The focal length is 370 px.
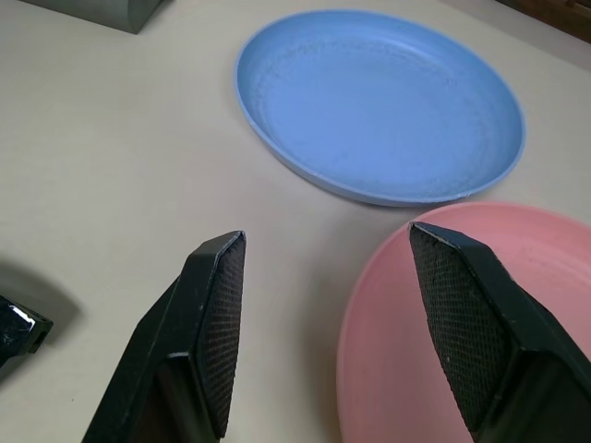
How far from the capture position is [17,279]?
16.3 cm

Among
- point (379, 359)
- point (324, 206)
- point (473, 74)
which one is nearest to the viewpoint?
point (379, 359)

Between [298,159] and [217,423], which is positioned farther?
[298,159]

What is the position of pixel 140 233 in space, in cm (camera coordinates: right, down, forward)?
(-7.7, 0.6, 18.6)

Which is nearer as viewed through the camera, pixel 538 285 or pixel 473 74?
pixel 538 285

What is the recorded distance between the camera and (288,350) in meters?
0.159

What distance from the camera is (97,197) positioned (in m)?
0.194

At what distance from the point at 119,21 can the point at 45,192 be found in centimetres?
15.6

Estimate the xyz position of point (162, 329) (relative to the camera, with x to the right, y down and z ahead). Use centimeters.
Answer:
(-2.2, 1.9, 6.3)

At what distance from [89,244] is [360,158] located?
0.163 m

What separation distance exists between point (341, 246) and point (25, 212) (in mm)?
164

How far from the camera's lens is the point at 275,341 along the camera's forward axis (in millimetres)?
161

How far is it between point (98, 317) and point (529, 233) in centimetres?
22.4

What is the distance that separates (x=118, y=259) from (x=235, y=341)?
11.6 centimetres

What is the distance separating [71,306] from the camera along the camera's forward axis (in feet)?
0.524

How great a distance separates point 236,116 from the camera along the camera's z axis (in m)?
0.244

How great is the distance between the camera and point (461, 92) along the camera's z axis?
281 mm

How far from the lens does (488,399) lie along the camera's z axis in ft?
0.212

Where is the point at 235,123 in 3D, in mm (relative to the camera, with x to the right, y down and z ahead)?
(-36, -64, 240)

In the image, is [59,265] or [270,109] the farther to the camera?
[270,109]

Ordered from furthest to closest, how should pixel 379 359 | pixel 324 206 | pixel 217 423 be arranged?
1. pixel 324 206
2. pixel 379 359
3. pixel 217 423

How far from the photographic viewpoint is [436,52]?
0.956 feet

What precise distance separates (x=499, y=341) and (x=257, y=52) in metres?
0.249
